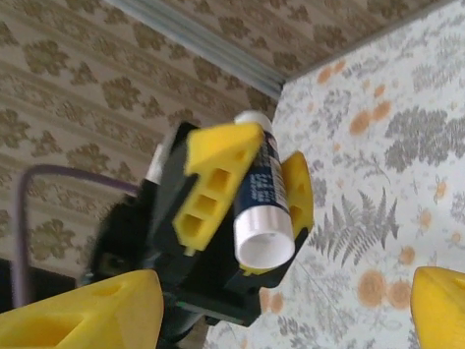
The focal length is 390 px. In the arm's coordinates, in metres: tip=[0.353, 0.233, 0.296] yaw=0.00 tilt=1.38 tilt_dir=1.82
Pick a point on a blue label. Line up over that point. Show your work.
Blue label: at (262, 189)
Where the gripper would land: right of the image
Error right in the image ≈ -0.039 m
Error up in the image ≈ 0.067 m
Image right, in the arm's axes = (cos(yaw), sin(yaw)) = (cos(0.00), sin(0.00)) = (1.000, 0.000)
Image up, in the arm's axes = (-sin(yaw), cos(yaw)) = (0.000, 1.000)
Move = error right * image right + error up * image up = -0.039 * (1.000, 0.000) + 0.067 * (0.000, 1.000) = (-0.039, 0.067) m
Target = tip + move = (0.353, 0.233) + (-0.039, 0.067) = (0.314, 0.300) m
Length of the move = sqrt((-0.039)^2 + 0.067^2) = 0.078 m
Lined up to begin with (within 0.02 m)? 0.078 >= 0.02, so no
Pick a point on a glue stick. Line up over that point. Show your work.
Glue stick: at (262, 225)
Where the gripper would land: right of the image
Error right in the image ≈ -0.037 m
Error up in the image ≈ 0.046 m
Image right, in the arm's axes = (cos(yaw), sin(yaw)) = (cos(0.00), sin(0.00)) = (1.000, 0.000)
Image up, in the arm's axes = (-sin(yaw), cos(yaw)) = (0.000, 1.000)
Move = error right * image right + error up * image up = -0.037 * (1.000, 0.000) + 0.046 * (0.000, 1.000) = (-0.037, 0.046) m
Target = tip + move = (0.353, 0.233) + (-0.037, 0.046) = (0.316, 0.279) m
Length of the move = sqrt((-0.037)^2 + 0.046^2) = 0.059 m
Lined up to begin with (within 0.02 m)? 0.059 >= 0.02, so no
